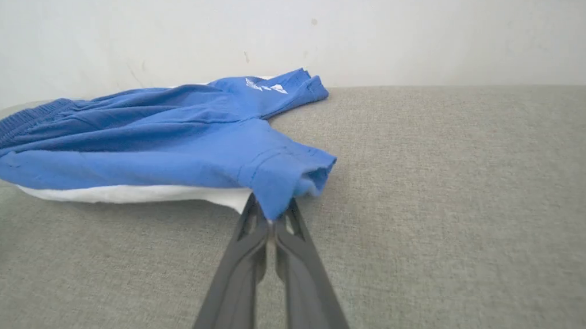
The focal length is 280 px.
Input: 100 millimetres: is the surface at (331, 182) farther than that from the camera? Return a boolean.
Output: true
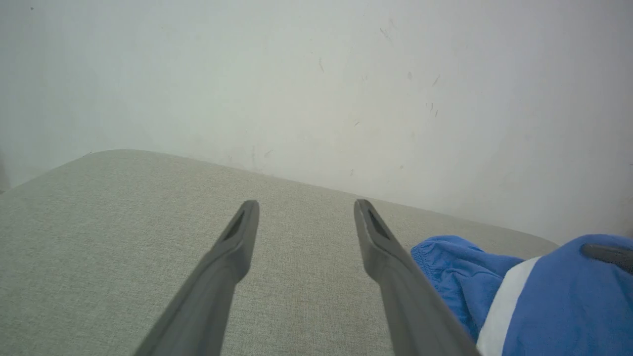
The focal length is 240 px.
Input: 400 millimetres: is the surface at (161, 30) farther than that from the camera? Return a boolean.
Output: true
